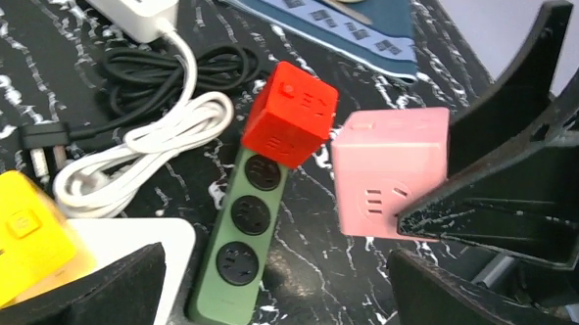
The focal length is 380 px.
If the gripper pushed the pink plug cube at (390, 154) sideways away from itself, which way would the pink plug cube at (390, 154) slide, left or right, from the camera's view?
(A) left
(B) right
B
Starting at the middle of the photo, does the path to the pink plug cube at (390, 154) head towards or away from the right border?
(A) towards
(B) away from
A
